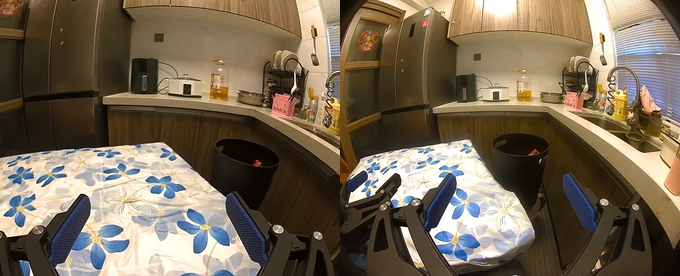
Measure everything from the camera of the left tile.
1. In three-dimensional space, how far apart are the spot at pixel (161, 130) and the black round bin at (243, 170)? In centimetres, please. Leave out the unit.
72.5
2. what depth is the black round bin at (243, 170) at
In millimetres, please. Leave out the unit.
405
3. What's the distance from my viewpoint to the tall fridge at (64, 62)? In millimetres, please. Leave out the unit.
824
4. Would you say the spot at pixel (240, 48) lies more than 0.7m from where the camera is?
yes
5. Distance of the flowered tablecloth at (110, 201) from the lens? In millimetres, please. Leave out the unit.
326
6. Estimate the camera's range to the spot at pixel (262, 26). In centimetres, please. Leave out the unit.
104.7
